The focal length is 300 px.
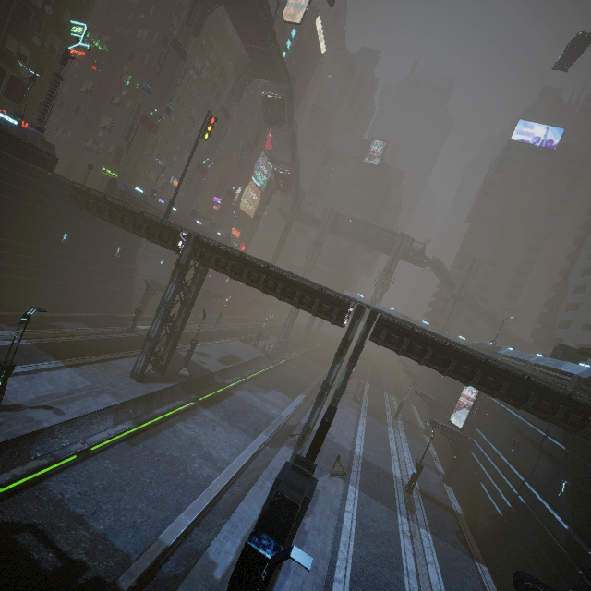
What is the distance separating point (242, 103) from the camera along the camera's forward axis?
184 ft

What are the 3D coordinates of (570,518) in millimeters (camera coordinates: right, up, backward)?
(13648, -11079, -14680)

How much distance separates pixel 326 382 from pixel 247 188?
191ft

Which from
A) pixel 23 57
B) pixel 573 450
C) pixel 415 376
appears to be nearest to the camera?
pixel 573 450

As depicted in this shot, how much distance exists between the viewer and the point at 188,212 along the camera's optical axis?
4506 centimetres

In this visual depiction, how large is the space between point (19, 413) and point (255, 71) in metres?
47.6

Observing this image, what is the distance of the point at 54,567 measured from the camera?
10516 mm

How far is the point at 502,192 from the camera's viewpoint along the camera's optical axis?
2771 inches

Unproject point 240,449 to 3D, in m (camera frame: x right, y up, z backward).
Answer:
(-4.01, -11.22, -21.56)

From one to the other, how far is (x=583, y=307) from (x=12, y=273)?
225ft

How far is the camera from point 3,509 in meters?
11.6

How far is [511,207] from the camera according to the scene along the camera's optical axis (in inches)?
2744

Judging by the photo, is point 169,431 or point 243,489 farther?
point 169,431

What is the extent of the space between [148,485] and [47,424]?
19.6 ft

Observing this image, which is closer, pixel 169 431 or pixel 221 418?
pixel 169 431

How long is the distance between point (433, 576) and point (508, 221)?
76.0 m

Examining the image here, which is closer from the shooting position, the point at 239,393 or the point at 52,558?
the point at 52,558

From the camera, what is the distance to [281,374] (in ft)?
138

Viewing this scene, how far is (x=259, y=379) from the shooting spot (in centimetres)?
3647

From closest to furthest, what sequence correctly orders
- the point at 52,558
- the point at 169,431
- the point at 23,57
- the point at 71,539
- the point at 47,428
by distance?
the point at 52,558
the point at 71,539
the point at 47,428
the point at 169,431
the point at 23,57

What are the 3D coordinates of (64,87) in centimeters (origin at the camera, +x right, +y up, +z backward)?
(-3119, 2808, -3984)

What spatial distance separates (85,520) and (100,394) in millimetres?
8212

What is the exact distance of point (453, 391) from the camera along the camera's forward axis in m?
37.7
